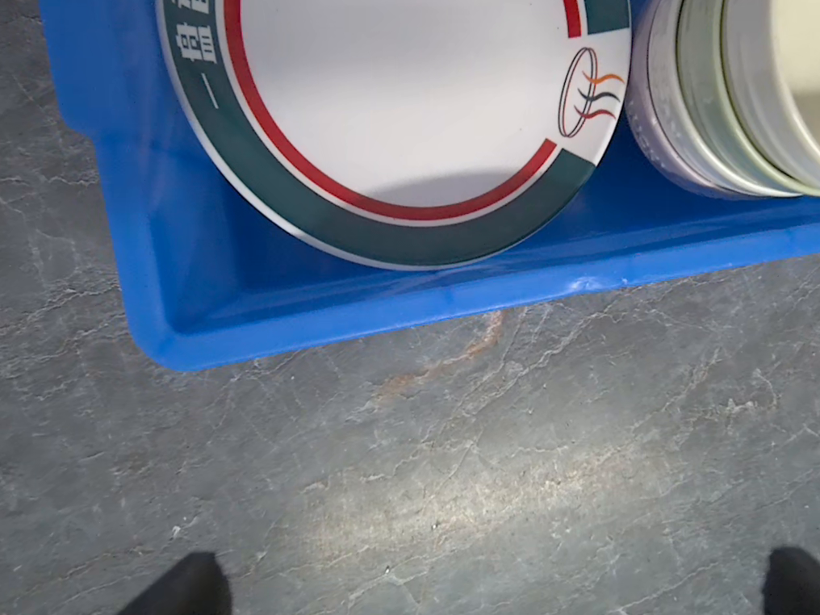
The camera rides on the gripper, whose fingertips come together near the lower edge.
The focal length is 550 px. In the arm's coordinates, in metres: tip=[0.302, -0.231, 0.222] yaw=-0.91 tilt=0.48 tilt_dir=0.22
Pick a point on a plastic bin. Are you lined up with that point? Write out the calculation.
Plastic bin: pixel (244, 282)
Going straight down, the gripper lands at: (392, 363)
Gap right in the picture ≈ -0.074 m
Gap up in the picture ≈ 0.043 m
Picture right, in the arm's axes = (cos(yaw), sin(yaw)) = (cos(-0.91), sin(-0.91)) = (0.614, -0.790)
Picture up, in the arm's axes = (-sin(yaw), cos(yaw)) = (0.790, 0.614)
Move = gap right × picture right + gap up × picture up = -0.074 × (0.614, -0.790) + 0.043 × (0.790, 0.614) = (-0.011, 0.085) m
Goal = tip + move = (0.302, -0.231) + (-0.011, 0.085) = (0.291, -0.146) m
Length of the move = √((-0.011)² + 0.085²) = 0.086 m
Lined up (within 0.02 m)? 0.086 ≥ 0.02, so no
